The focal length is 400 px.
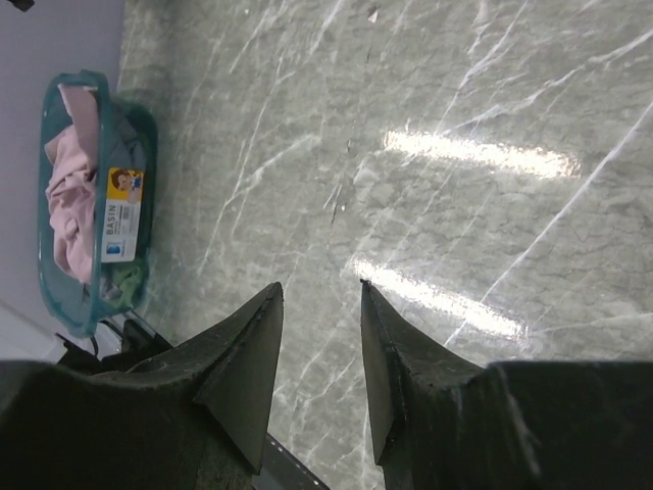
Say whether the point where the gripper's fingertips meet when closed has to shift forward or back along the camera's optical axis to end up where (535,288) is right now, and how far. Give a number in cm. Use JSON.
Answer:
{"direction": "forward", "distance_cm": 10.5}

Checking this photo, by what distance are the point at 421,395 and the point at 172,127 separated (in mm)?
567

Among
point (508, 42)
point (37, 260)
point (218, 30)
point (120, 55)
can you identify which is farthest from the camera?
point (37, 260)

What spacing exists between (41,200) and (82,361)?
32.9 cm

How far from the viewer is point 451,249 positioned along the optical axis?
29.0 centimetres

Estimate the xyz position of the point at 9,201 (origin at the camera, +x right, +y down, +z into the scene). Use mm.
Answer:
(-518, -66, 632)

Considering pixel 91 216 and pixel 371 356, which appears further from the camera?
pixel 91 216

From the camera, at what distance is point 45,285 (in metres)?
0.654

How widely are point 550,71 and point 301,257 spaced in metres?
0.249

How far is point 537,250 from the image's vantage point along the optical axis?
0.253m

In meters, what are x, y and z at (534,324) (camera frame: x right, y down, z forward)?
(0.128, 0.052, 0.255)

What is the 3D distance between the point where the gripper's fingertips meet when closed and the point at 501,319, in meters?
0.170

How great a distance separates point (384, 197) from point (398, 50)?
0.379ft

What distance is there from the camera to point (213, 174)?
47.9cm

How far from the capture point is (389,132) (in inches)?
12.63

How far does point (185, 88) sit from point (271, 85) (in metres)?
0.172

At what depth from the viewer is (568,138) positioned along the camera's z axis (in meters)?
0.240

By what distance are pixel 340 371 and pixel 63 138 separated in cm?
50.7

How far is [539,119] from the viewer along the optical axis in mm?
250

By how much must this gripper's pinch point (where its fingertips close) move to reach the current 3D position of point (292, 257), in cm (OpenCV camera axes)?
(-3.6, -0.4, 24.6)

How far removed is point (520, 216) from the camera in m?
0.259

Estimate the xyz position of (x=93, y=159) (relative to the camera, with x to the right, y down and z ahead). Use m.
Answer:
(-0.298, -0.103, 0.491)

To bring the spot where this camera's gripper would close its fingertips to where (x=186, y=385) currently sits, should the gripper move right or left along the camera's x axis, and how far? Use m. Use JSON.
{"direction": "left", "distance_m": 0.016}

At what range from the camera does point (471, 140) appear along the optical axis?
27.8cm

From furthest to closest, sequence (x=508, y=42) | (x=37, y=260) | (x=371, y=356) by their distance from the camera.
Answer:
(x=37, y=260) > (x=508, y=42) > (x=371, y=356)

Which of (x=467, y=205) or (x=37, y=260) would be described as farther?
(x=37, y=260)

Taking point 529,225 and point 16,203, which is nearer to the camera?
point 529,225
